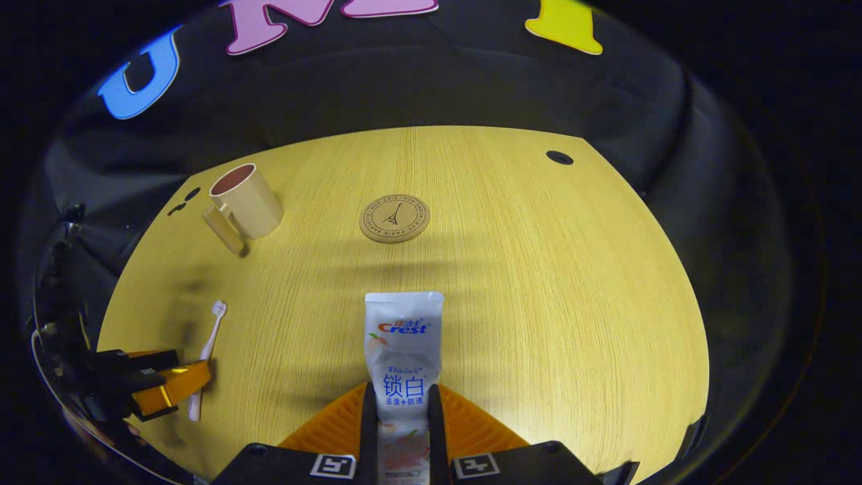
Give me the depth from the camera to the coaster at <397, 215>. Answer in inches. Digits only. 13.7
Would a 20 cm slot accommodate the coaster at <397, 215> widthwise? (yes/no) Yes
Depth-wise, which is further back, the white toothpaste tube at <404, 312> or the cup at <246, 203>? cup
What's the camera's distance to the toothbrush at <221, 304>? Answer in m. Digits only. 0.283
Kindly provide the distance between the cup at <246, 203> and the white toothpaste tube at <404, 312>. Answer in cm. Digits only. 30.0
